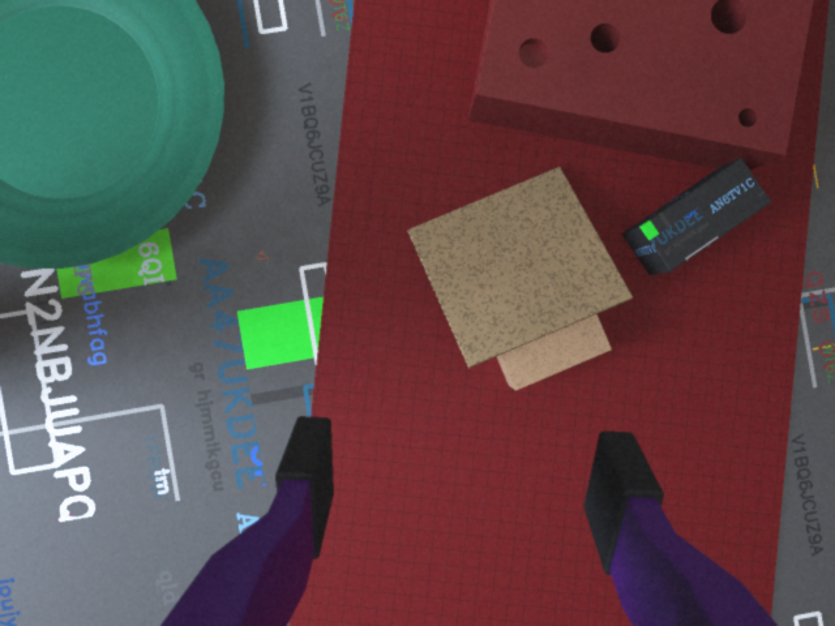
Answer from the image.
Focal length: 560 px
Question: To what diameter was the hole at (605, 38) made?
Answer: about 2 cm

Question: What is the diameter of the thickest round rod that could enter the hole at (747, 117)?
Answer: about 1 cm

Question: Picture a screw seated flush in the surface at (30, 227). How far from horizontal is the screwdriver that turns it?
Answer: about 77 deg

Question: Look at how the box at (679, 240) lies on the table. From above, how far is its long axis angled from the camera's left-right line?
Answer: about 34 deg

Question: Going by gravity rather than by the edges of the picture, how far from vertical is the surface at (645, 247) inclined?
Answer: about 1 deg

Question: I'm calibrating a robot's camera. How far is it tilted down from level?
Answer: about 88 deg

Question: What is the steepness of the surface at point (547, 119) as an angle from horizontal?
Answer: about 90 deg

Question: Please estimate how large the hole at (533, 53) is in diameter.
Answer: about 2 cm

